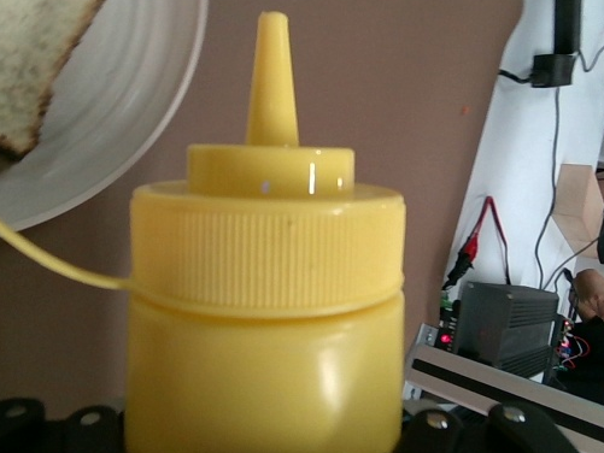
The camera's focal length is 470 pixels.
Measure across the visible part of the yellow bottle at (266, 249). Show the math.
True span ≈ 5.1 cm
Endpoints: (133, 248), (402, 252)
Apparent span = sqrt((402 - 133)^2 + (252 - 248)^2) = 269 px
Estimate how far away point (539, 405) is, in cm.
36.8
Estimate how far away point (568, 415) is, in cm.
35.5
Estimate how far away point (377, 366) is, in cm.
8.8
